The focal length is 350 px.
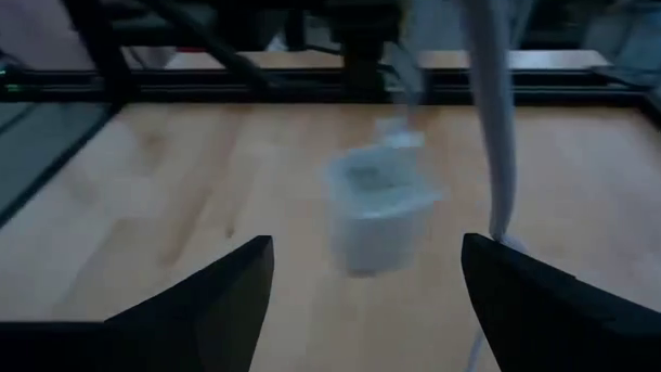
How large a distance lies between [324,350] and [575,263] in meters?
0.22

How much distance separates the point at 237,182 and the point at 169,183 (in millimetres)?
78

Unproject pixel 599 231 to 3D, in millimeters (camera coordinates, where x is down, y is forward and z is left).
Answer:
(41, 311, -245)

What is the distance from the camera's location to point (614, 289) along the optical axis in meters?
0.27

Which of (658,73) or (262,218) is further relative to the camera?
(658,73)

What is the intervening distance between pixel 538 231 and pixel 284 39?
68.3 centimetres

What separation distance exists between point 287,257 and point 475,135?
275mm

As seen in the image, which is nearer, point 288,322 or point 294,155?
point 288,322

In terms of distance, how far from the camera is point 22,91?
0.54 m

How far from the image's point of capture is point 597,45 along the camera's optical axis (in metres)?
2.57

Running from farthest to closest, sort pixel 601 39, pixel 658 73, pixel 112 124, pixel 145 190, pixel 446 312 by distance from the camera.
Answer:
pixel 601 39, pixel 658 73, pixel 112 124, pixel 145 190, pixel 446 312

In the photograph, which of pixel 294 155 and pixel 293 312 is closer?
pixel 293 312

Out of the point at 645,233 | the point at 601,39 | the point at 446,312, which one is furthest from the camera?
the point at 601,39

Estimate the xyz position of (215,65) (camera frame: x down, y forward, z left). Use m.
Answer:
(-0.201, 0.581, 0.192)

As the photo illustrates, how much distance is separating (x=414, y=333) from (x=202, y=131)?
36.1cm

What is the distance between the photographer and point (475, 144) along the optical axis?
411 mm

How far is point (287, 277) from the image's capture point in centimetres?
29.5

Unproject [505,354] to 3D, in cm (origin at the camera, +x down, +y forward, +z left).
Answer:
(4.0, 8.1, -4.1)

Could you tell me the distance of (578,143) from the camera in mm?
402

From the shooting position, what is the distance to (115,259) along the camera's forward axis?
0.32 metres

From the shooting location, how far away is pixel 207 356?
0.06 m

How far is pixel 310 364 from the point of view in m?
0.24

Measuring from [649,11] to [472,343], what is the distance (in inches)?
160.50
